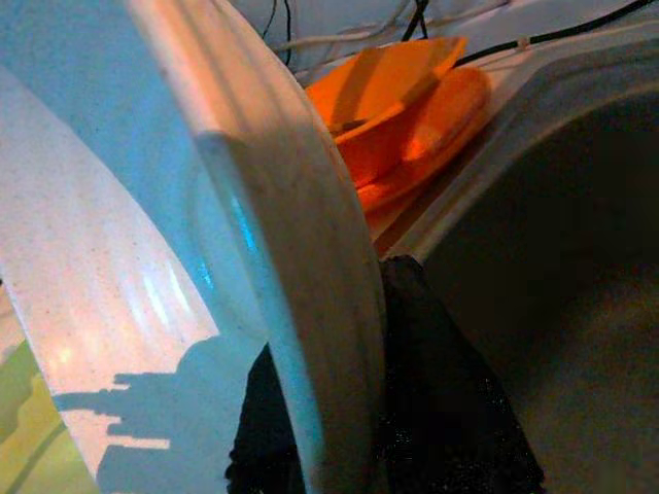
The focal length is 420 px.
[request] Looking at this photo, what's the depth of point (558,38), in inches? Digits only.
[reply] 13.4
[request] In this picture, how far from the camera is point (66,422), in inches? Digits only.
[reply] 6.0
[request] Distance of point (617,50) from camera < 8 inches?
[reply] nope
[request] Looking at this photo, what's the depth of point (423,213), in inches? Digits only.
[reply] 9.5
